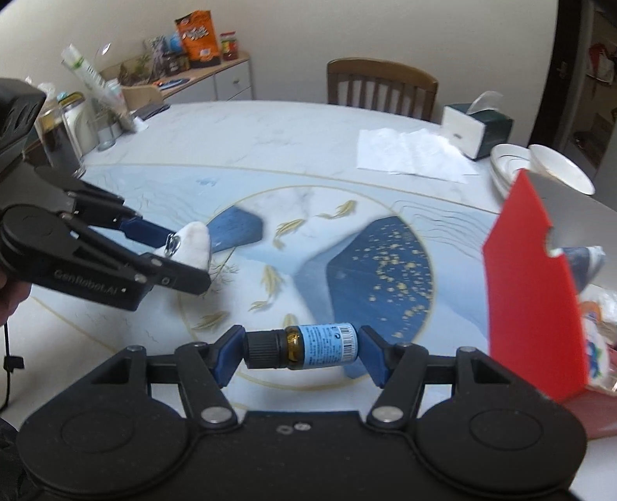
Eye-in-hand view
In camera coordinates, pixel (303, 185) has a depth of 0.366 meters.
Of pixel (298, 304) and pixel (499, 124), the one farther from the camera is pixel (499, 124).
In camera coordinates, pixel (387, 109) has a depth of 1.097 meters.
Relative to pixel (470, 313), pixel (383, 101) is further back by 0.859 meters.
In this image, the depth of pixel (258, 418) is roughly 0.054 meters.
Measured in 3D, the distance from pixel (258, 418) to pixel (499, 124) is 0.566 meters.
